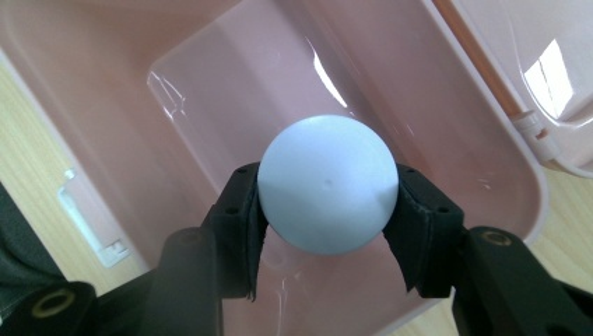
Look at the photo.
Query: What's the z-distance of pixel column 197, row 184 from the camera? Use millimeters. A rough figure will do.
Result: 246 millimeters
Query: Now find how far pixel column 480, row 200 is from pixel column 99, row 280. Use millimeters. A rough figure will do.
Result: 294 millimeters
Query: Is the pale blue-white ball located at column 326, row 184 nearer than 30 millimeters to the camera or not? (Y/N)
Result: N
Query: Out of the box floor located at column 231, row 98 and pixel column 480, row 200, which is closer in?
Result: pixel column 480, row 200
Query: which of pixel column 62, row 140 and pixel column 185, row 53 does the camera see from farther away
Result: pixel column 185, row 53
